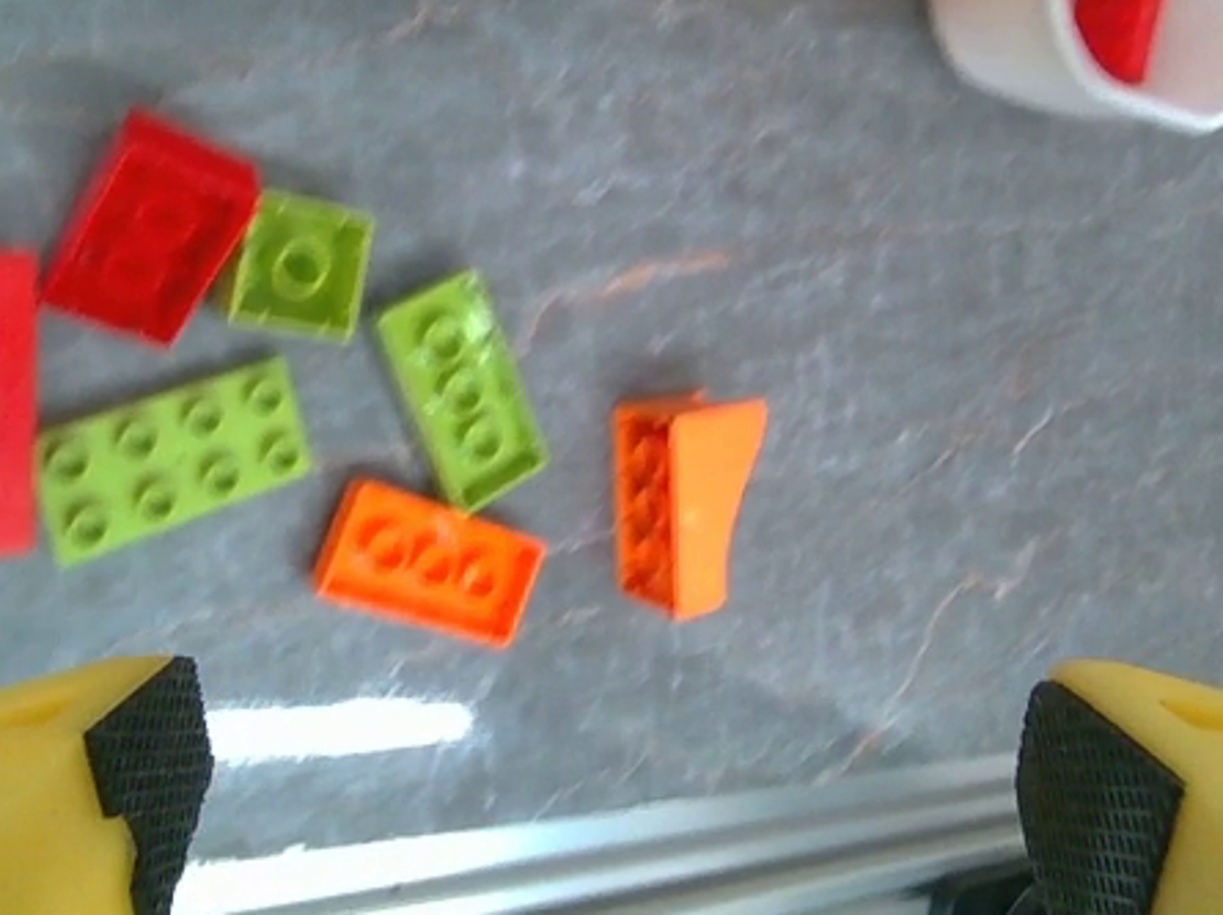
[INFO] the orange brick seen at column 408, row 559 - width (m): 0.03
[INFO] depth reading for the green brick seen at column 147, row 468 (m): 0.26
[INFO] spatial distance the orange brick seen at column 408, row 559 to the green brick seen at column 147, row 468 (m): 0.08
